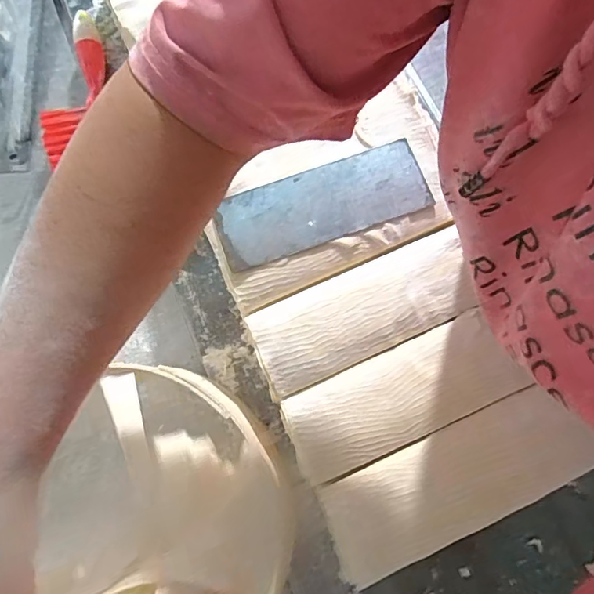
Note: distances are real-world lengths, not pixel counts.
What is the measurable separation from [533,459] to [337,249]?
23.7 centimetres

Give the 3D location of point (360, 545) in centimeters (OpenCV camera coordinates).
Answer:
(5.0, 19.2, 38.7)

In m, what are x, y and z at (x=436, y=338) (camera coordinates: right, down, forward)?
(0.122, 0.036, 0.424)

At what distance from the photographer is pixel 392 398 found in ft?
1.350

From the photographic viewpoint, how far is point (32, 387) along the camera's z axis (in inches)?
8.05

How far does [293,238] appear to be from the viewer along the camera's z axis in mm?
444

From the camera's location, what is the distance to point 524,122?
0.682 feet

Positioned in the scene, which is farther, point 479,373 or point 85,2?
point 85,2

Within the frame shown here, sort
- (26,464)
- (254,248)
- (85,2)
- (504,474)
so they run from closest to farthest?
(26,464) < (504,474) < (254,248) < (85,2)

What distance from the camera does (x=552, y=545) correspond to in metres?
0.468

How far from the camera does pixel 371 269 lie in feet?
1.461

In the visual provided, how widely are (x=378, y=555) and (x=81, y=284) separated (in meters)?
0.312

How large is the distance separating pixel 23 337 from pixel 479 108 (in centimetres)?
22.5

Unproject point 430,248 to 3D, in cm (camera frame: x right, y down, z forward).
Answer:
(12.4, -4.5, 44.2)

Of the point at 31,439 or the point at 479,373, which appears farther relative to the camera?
the point at 479,373

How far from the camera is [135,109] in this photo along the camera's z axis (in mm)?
221

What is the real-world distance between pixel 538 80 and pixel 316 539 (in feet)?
1.412

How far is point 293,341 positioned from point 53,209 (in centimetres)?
24.7

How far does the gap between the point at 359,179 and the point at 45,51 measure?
1.581ft

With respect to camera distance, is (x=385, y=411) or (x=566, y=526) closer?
(x=385, y=411)

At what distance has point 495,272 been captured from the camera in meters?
0.294

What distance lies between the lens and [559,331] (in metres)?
0.240

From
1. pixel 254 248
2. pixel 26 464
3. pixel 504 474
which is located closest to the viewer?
pixel 26 464
